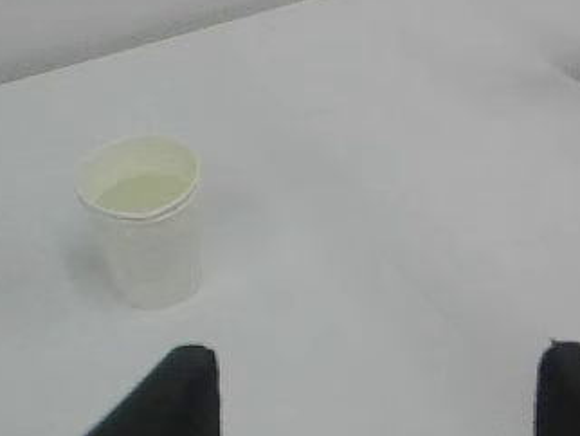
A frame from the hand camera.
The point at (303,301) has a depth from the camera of five hundred forty-five millimetres.
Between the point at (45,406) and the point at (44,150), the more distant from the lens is the point at (44,150).
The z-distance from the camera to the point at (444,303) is five hundred thirty-seven millimetres.
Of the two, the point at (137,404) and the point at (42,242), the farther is the point at (42,242).
